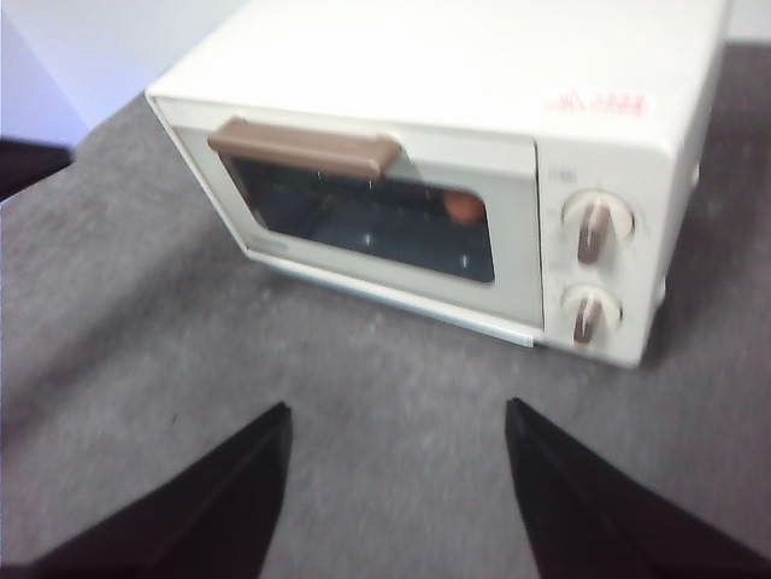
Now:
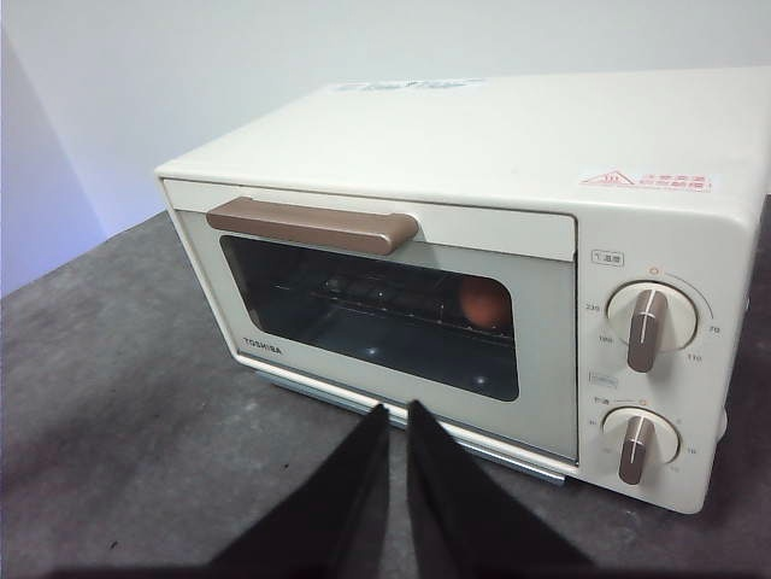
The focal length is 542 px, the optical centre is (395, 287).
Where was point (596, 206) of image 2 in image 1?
[552, 135]
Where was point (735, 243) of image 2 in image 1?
[661, 164]
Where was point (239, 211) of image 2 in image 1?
[237, 135]
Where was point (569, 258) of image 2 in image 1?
[531, 174]
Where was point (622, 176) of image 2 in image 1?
[576, 99]
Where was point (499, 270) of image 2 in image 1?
[475, 184]
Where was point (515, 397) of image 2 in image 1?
[492, 279]
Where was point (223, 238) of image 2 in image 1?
[222, 153]
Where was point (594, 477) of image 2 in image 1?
[556, 339]
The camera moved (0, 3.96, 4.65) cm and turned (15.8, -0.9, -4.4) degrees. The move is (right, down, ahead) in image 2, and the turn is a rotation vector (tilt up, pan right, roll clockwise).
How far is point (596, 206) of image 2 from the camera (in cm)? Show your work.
Match in image 1: (552, 135)
Lens distortion: small
Corrected for the turn = (552, 135) rotated by (-15.8, 0.9, 4.4) degrees = (561, 300)
Parallax in y = 300 - 206 = 94 px
Pixels from centre = 300 - 287 = 13 px
Depth = (focal length * move down - pixels from centre * move ahead) / parallax = (542 * 3.96 - 13 * 4.65) / 94 = (2146.32 - 60.45) / 94 = 2085.87 / 94 = 22.2 cm
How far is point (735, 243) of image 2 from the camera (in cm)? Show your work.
Match in image 1: (661, 164)
Lens distortion: small
Corrected for the turn = (661, 164) rotated by (-15.8, 0.9, 4.4) degrees = (669, 336)
Parallax in y = 336 - 243 = 93 px
Pixels from centre = 336 - 287 = 49 px
Depth = (focal length * move down - pixels from centre * move ahead) / parallax = (542 * 3.96 - 49 * 4.65) / 93 = (2146.32 - 227.85) / 93 = 1918.47 / 93 = 20.6 cm
